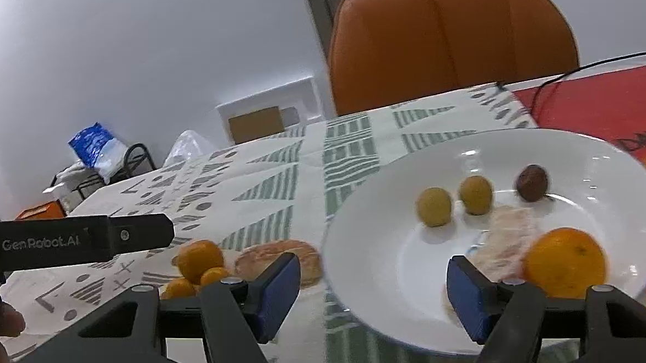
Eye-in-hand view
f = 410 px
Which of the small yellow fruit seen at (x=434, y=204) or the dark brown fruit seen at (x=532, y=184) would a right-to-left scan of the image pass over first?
the dark brown fruit
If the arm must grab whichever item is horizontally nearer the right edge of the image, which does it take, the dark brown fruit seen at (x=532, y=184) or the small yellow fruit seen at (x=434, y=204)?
the dark brown fruit
